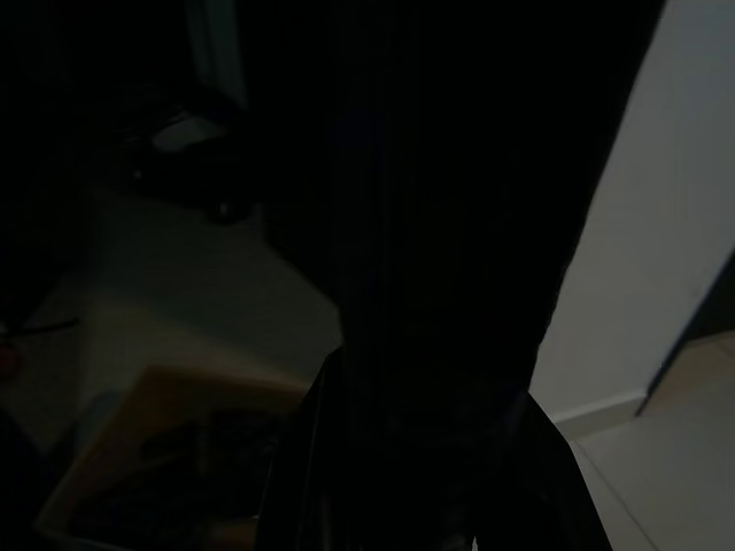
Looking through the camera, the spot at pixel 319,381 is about 7.6 cm away.
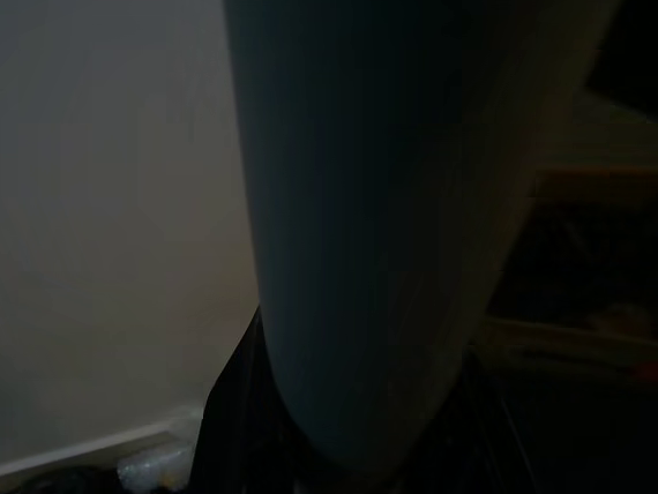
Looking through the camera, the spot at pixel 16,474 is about 73.1 cm away.
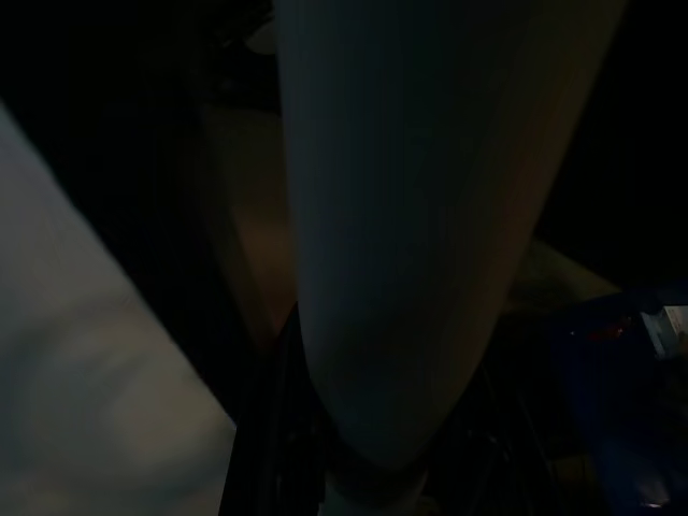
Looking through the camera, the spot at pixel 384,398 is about 6.1 cm away.
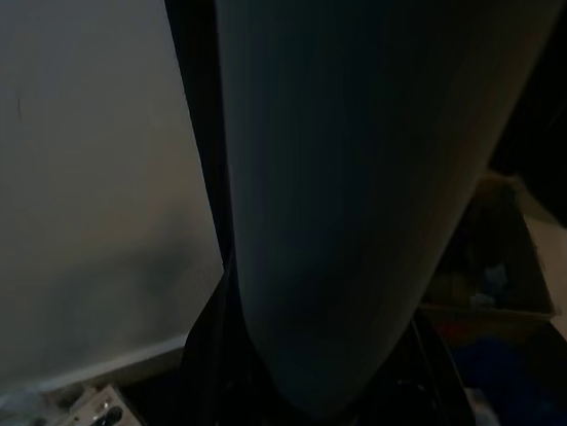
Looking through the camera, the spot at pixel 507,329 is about 78.0 cm away.
